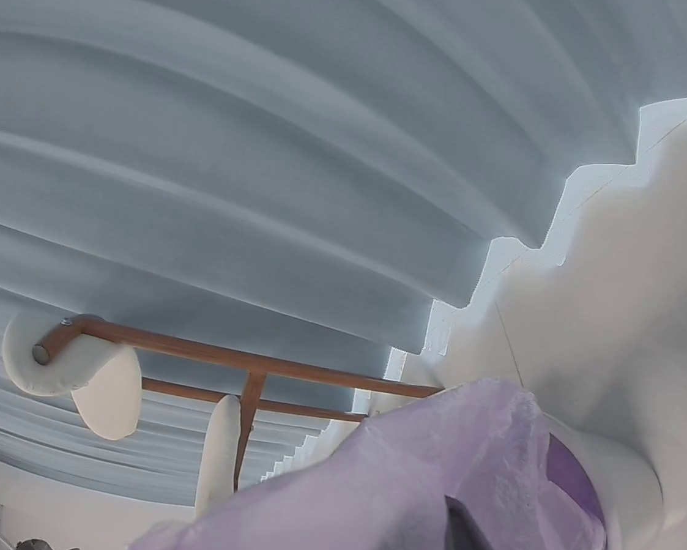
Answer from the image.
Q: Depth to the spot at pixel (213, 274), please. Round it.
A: I'd estimate 59 centimetres.
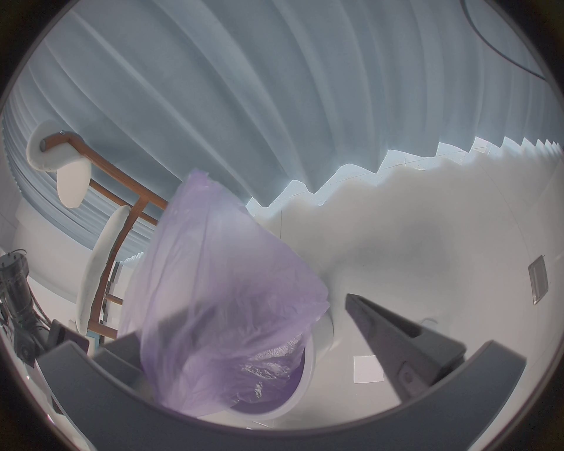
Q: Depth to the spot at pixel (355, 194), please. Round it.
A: I'd estimate 46 centimetres.
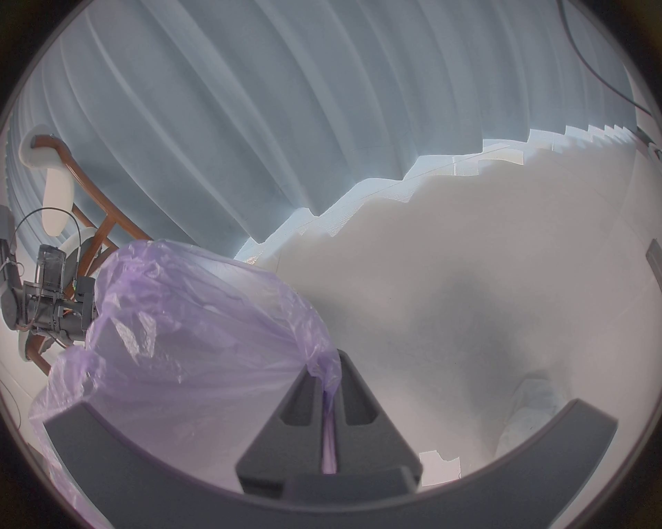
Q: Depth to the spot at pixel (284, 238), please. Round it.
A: I'd estimate 53 centimetres.
